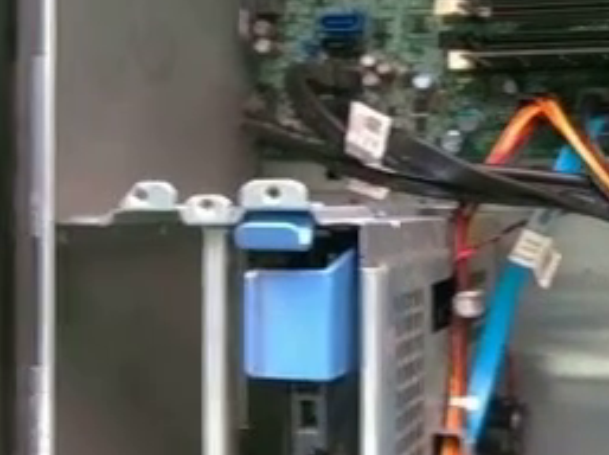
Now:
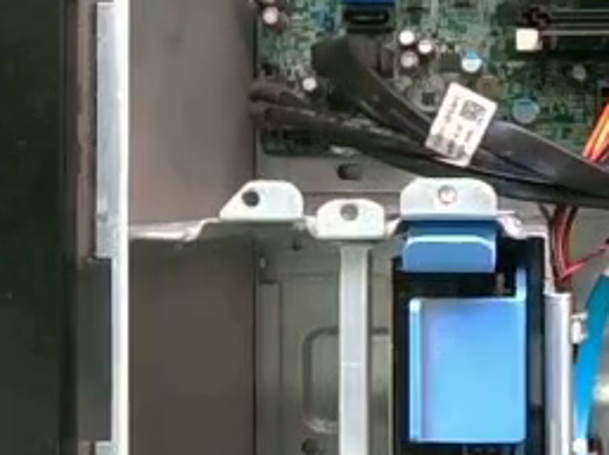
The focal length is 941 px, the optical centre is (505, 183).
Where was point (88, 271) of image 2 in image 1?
[23, 247]
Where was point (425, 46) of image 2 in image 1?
[384, 67]
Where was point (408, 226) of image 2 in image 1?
[249, 215]
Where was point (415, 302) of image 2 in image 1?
[252, 272]
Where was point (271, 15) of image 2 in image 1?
[262, 45]
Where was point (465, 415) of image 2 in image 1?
[288, 358]
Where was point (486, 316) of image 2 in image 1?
[306, 283]
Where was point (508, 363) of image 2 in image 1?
[319, 320]
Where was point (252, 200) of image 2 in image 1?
[141, 195]
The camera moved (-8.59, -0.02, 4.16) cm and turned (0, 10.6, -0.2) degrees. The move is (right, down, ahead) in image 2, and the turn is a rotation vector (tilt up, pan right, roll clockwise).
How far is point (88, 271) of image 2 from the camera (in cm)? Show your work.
Same point in image 1: (23, 247)
Lens distortion: small
Without the rotation = (23, 247) rotated by (0, -10.6, 0.2) degrees = (-223, 253)
Shift in x = -223 - 88 = -311 px
Pixels from centre = -223 - 505 = -728 px
Depth = (focal length × move right - pixels from centre × move ahead) / shift = (941 × (-8.59) - (-728) × 4.16) / (-311) = (-8083.19 - (-3028.48)) / (-311) = -5054.71 / (-311) = 16.3 cm
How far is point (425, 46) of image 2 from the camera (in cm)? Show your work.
Same point in image 1: (384, 67)
Lens distortion: small
Without the rotation = (384, 67) rotated by (0, -10.6, 0.2) degrees = (201, 61)
Shift in x = 201 - 425 = -224 px
Pixels from centre = 201 - 505 = -304 px
Depth = (focal length × move right - pixels from centre × move ahead) / shift = (941 × (-8.59) - (-304) × 4.16) / (-224) = (-8083.19 - (-1264.64)) / (-224) = -6818.55 / (-224) = 30.4 cm
